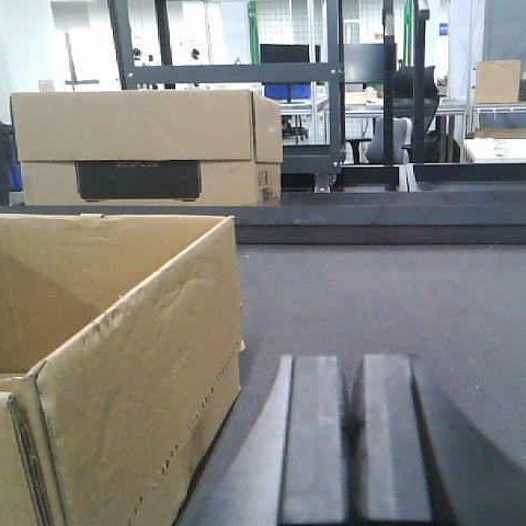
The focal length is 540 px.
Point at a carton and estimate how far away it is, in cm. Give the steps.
Pixel: (203, 147)
Endpoints: (146, 91), (146, 204)
Size in pixels = 204 - 91 = 113 px
Actual size: about 22.1 cm
Distance from the camera = focal length * actual size / size in pixels = 540 * 22.1 / 113 = 105.6 cm
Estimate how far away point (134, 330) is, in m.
0.344
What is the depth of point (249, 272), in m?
0.923
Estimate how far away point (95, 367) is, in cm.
30.4
